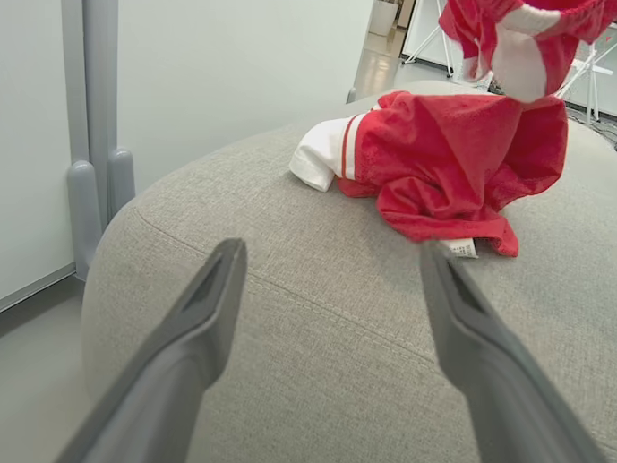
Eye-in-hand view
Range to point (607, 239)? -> It's 41.0 cm away.
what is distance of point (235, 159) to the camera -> I'd estimate 42.7 cm.
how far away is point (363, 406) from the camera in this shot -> Roughly 27.9 cm.
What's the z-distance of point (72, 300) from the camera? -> About 68.3 cm.
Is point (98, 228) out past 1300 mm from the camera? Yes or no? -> No.
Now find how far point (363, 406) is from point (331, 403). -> 2.1 cm or so.
